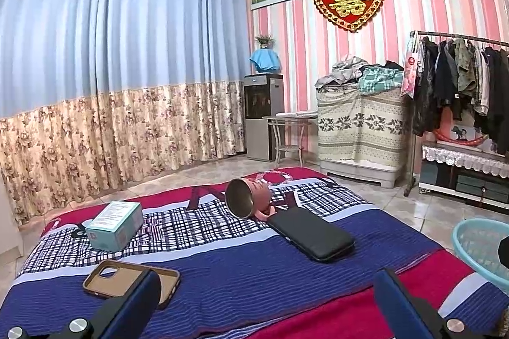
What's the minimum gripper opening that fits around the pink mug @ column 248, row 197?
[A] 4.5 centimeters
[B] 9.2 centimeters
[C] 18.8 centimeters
B
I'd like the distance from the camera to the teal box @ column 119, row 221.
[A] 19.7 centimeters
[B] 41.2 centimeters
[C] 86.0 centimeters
B
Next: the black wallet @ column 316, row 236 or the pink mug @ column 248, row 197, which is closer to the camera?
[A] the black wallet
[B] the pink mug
A
